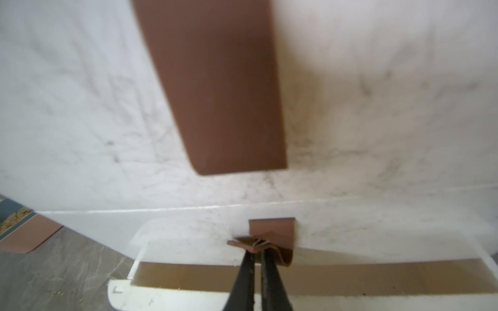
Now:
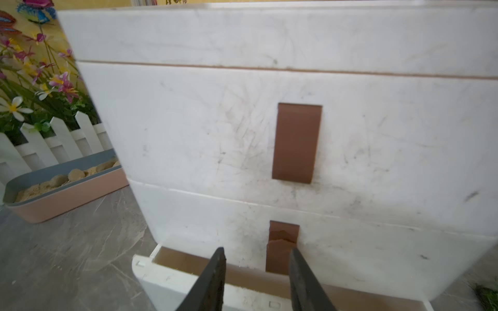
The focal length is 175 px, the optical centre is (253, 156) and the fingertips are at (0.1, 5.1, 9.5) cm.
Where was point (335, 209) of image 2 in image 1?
[350, 188]
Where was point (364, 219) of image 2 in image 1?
[405, 191]
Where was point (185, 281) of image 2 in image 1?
[173, 301]
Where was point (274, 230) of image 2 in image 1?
[256, 233]
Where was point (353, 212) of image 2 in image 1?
[385, 185]
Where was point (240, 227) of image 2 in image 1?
[213, 233]
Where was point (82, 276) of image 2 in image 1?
[84, 297]
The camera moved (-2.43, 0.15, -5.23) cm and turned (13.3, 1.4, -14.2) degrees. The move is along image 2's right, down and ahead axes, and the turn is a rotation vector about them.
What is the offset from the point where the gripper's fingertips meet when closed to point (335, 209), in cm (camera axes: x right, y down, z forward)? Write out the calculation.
Same point in image 1: (350, 188)
Lens distortion: small
Without the rotation = (350, 188) rotated by (-13.3, -1.4, 14.2) degrees = (336, 257)
Disparity in y = 257 - 209 = 48 px
Pixels from centre = 257 - 156 = 101 px
Depth = (focal length * move down - pixels from centre * move ahead) / disparity = (175 * 0.15 - 101 * (-5.23)) / 48 = (26.25 - (-528.23)) / 48 = 554.48 / 48 = 11.6 cm
Right of the camera ~ 5.4 cm
Down from the camera ~ 3.3 cm
Offset = (right, down, depth) - fingertips = (5.4, 3.3, 11.6) - (0.1, 5.1, 9.5) = (5.3, -1.8, 2.1) cm
Between the fingers? no
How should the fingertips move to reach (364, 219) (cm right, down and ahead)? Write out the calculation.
Same point in image 1: (405, 191)
Lens distortion: small
Without the rotation = (405, 191) rotated by (-13.3, -1.4, 14.2) degrees = (394, 275)
Disparity in y = 275 - 219 = 56 px
Pixels from centre = 275 - 156 = 119 px
Depth = (focal length * move down - pixels from centre * move ahead) / disparity = (175 * 0.15 - 119 * (-5.23)) / 56 = (26.25 - (-622.37)) / 56 = 648.62 / 56 = 11.6 cm
Right of the camera ~ 7.3 cm
Down from the camera ~ 3.9 cm
Offset = (right, down, depth) - fingertips = (7.3, 3.9, 11.6) - (0.1, 5.1, 9.5) = (7.2, -1.2, 2.1) cm
Between the fingers? no
